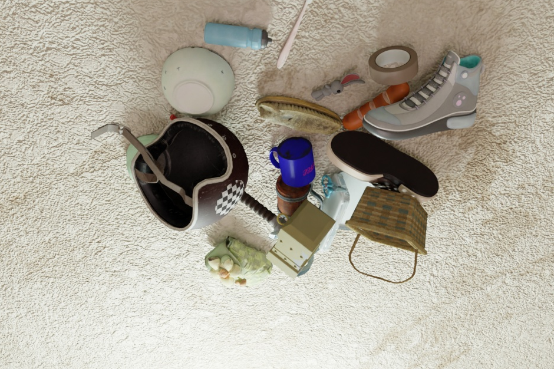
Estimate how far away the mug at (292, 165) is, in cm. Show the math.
Edge pixels: (295, 136), (295, 187)
Real size ≈ 11.6 cm
Apparent size = 187 - 136 = 51 px
Focal length ≈ 540 px
Distance from the camera = focal length * real size / apparent size = 540 * 11.6 / 51 = 122.8 cm
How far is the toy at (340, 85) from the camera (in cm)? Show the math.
Edge pixels: (311, 97), (360, 76)
Real size ≈ 10.9 cm
Apparent size = sqrt((360 - 311)^2 + (97 - 76)^2) = 53 px
Distance from the camera = focal length * real size / apparent size = 540 * 10.9 / 53 = 111.1 cm
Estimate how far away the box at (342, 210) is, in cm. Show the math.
Edge pixels: (358, 179), (319, 252)
Real size ≈ 20.2 cm
Apparent size = sqrt((358 - 319)^2 + (252 - 179)^2) = 83 px
Distance from the camera = focal length * real size / apparent size = 540 * 20.2 / 83 = 131.4 cm
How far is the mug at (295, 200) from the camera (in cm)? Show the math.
Edge pixels: (280, 175), (280, 221)
Real size ≈ 11.2 cm
Apparent size = 221 - 175 = 46 px
Distance from the camera = focal length * real size / apparent size = 540 * 11.2 / 46 = 131.5 cm
